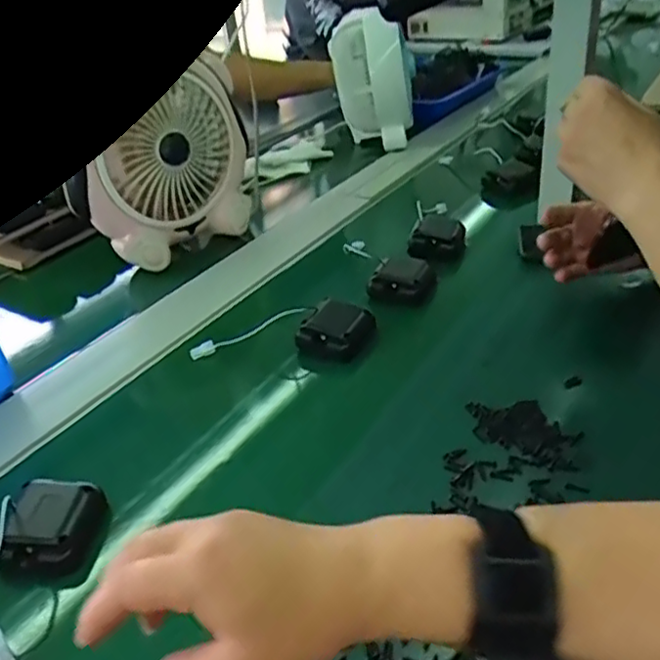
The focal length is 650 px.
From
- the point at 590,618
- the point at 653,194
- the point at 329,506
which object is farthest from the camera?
the point at 329,506

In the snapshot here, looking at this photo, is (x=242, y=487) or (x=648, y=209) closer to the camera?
(x=648, y=209)

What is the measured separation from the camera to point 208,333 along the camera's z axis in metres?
0.971

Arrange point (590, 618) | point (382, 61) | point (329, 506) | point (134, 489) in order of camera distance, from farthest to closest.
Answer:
1. point (382, 61)
2. point (134, 489)
3. point (329, 506)
4. point (590, 618)

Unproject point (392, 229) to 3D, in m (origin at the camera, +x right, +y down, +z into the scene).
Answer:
(0.105, -0.169, 1.094)

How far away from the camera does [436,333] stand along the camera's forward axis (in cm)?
75.4

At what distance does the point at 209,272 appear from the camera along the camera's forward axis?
94.5cm

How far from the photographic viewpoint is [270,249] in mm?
942

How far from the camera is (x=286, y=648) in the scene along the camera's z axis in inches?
10.52

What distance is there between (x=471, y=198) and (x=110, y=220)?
22.42 inches

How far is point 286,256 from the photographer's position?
93.8 centimetres

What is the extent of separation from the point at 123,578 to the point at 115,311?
25.51 inches

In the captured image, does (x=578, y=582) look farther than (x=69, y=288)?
No

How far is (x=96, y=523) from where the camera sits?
1.610 ft

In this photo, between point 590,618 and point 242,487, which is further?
point 242,487

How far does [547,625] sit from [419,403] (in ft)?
1.653

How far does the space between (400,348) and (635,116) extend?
0.403m

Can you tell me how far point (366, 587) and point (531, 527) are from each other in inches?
3.05

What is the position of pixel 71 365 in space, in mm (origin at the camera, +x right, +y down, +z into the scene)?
(-272, 37, 689)

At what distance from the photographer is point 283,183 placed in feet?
3.685

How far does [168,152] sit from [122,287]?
0.636ft

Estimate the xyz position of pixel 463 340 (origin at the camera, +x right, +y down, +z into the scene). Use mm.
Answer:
(144, 12, 699)

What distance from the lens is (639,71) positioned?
1973mm
